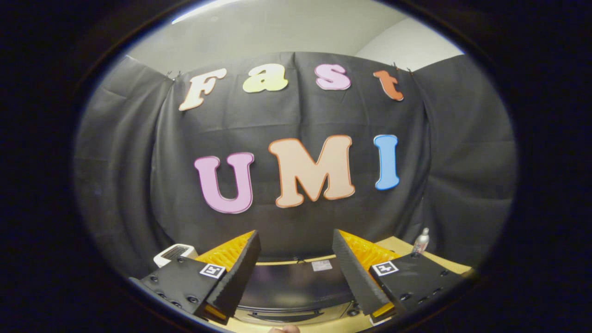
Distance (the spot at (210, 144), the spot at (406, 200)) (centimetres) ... 107.8
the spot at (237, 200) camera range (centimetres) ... 61.0
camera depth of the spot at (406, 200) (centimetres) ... 69.9
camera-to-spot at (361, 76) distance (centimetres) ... 66.4
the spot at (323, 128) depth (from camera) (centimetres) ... 63.6
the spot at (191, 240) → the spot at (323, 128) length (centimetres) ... 95.1
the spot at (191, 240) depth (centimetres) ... 58.5
